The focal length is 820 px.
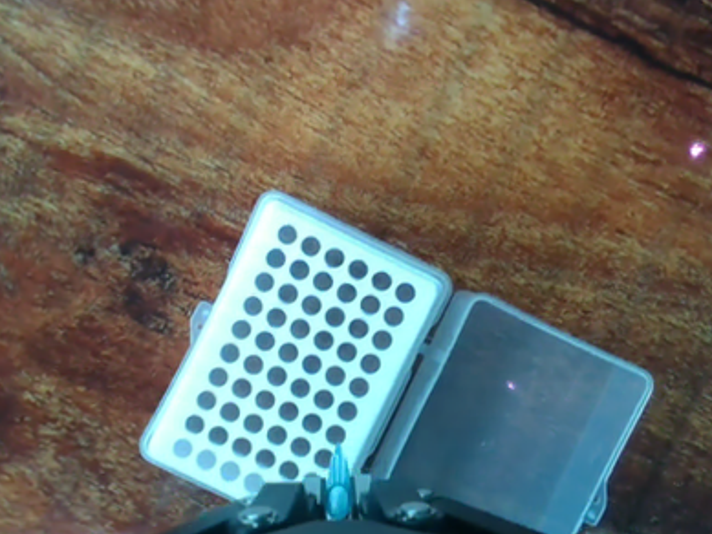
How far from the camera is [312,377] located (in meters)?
0.330

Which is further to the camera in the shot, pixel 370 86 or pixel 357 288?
pixel 370 86

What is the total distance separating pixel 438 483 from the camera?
38.1cm

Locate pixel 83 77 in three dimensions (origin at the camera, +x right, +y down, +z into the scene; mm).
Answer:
(-128, -89, 387)

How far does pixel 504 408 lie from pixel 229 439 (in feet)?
0.408

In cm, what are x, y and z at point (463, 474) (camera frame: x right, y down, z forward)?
(5.0, 9.5, 38.0)

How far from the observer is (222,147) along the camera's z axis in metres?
0.387

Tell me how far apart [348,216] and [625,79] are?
0.142m

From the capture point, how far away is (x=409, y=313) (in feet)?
1.077

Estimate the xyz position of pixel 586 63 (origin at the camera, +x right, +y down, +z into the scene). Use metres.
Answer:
(0.107, -0.094, 0.383)

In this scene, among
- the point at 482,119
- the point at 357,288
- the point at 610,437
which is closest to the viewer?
the point at 357,288

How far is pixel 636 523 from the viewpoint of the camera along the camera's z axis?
0.385m

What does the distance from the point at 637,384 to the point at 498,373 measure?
0.058 meters

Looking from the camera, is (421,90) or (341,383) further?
(421,90)

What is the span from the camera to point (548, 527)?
379mm

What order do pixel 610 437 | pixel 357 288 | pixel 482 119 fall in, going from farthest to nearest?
pixel 482 119
pixel 610 437
pixel 357 288

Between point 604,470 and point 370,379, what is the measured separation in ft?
0.379

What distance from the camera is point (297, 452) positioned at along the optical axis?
33.1 centimetres

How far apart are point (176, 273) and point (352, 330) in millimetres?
104

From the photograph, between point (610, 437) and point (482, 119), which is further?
point (482, 119)

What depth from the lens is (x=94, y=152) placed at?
388 mm

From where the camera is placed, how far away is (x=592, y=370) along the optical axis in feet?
1.180

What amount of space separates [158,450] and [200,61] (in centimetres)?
17.9
